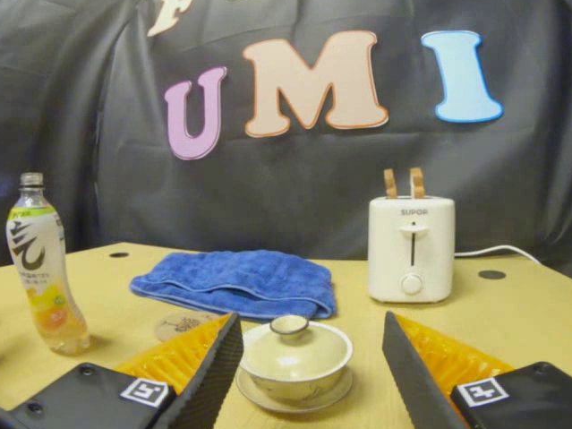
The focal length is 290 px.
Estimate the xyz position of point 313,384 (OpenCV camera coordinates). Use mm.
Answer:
(16, 142, 176)

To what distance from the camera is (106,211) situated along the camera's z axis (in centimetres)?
90.9

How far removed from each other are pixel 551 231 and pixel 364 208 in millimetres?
554

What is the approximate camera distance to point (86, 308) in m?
0.364

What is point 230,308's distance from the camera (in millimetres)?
387

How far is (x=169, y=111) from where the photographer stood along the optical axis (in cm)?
91.6

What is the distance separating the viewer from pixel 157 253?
0.754m

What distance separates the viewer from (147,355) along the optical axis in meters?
0.098

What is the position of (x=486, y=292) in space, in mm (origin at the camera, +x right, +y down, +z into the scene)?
(346, 163, 398)

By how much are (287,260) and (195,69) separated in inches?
32.10

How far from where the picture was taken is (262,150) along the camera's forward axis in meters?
0.804

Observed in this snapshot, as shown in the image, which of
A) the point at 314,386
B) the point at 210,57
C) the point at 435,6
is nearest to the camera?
the point at 314,386

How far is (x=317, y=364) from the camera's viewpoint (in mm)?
185

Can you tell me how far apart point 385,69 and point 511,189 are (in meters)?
0.504

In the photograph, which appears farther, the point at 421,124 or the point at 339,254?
the point at 339,254

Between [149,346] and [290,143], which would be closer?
[149,346]

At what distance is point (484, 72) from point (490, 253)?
566 mm

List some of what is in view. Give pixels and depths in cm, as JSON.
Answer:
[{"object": "lidded cream ceramic teacup", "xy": [295, 358], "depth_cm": 19.2}]
